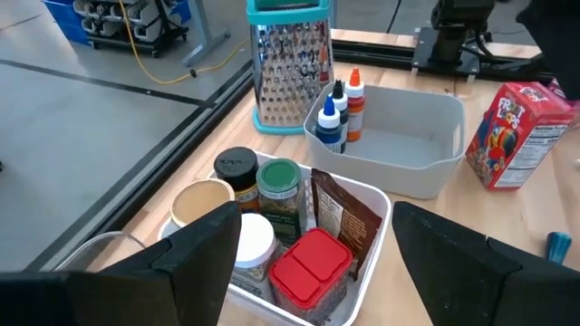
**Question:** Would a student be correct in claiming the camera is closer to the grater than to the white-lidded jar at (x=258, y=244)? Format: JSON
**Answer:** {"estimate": "no"}

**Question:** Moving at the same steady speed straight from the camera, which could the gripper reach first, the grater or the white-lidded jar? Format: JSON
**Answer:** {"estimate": "the white-lidded jar"}

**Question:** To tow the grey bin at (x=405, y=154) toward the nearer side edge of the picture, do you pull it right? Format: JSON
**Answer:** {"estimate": "yes"}

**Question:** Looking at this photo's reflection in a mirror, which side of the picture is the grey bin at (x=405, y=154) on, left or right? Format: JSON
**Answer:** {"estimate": "left"}

